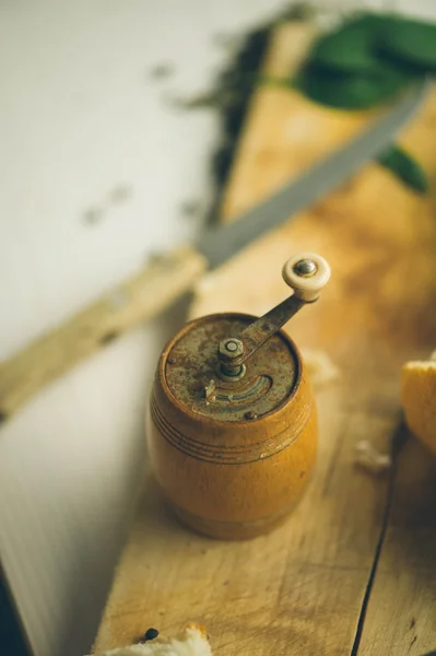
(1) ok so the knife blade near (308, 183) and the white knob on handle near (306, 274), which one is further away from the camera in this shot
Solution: The knife blade.
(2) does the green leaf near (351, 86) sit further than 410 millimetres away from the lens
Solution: Yes.
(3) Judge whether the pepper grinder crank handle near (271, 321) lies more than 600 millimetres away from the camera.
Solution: No.
